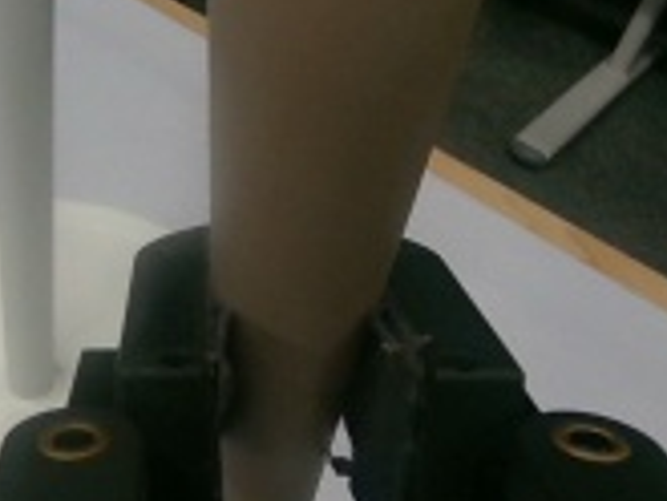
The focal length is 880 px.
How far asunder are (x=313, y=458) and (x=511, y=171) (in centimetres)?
145.4

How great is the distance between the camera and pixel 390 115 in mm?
71

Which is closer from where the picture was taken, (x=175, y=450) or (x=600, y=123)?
(x=175, y=450)

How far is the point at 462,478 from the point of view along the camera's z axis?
3.21 inches

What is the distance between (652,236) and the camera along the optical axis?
4.867ft

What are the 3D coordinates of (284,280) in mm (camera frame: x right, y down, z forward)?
(-5, 3, 82)

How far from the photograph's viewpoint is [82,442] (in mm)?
72

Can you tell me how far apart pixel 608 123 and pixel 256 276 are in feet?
5.518

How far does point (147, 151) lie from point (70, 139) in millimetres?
42

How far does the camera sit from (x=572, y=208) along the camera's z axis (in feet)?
4.893

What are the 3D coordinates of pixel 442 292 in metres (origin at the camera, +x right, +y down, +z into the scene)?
(0.011, 0.004, 0.093)

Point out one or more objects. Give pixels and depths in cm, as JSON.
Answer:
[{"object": "spoon handle", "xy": [337, 86], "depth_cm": 6.8}, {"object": "pole", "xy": [14, 66], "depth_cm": 22.9}]

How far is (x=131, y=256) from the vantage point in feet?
1.304

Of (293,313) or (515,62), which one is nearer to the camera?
(293,313)

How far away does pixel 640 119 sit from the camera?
1701 mm

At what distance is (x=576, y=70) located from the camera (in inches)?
69.82
